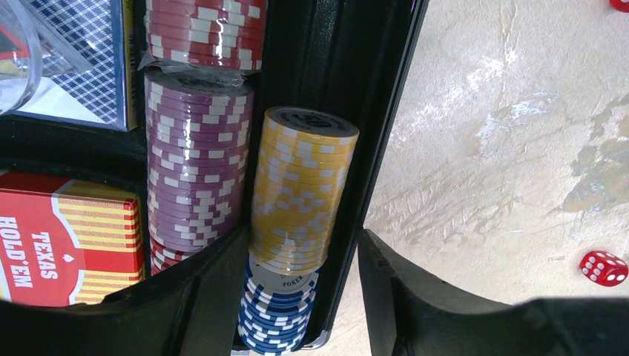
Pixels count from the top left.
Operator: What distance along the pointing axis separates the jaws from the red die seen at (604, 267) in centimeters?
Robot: 1.6 cm
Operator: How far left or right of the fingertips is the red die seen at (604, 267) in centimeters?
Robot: right by 19.8 cm
